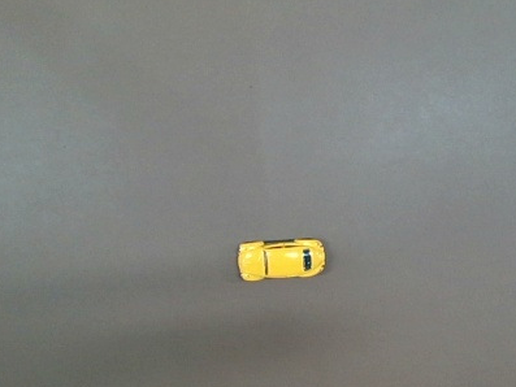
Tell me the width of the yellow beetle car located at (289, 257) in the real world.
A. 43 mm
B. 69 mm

A

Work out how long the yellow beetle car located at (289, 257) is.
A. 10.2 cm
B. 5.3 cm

A

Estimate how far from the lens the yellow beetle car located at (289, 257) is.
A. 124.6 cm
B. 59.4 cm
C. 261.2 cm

B

